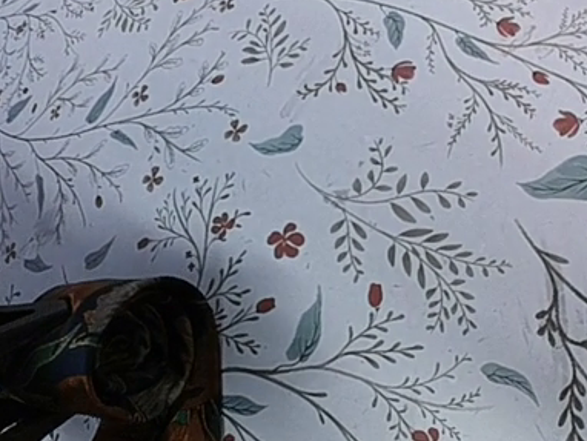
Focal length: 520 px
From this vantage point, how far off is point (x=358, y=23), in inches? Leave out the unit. 9.8
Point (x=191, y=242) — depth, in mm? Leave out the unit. 254
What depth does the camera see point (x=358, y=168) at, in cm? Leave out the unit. 22.5
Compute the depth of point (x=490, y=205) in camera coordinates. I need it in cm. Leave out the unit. 19.5
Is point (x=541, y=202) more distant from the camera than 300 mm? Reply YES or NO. NO.
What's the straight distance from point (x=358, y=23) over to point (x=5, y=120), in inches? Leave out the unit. 11.7
